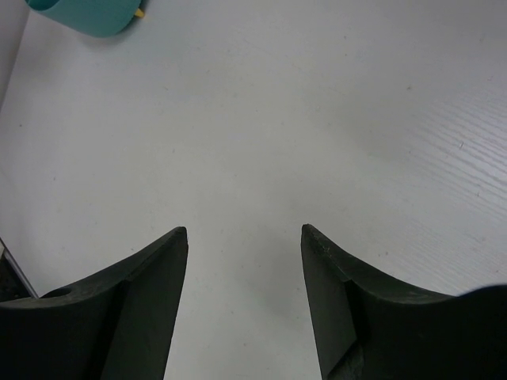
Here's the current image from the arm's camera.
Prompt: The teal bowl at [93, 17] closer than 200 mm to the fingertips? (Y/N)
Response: N

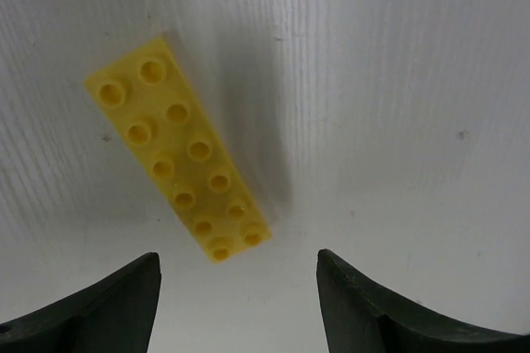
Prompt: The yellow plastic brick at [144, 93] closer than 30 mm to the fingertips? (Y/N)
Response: N

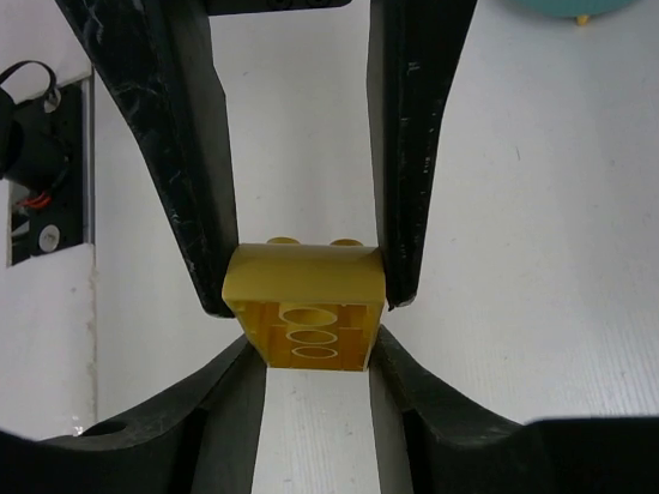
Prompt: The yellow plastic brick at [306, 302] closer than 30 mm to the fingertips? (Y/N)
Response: N

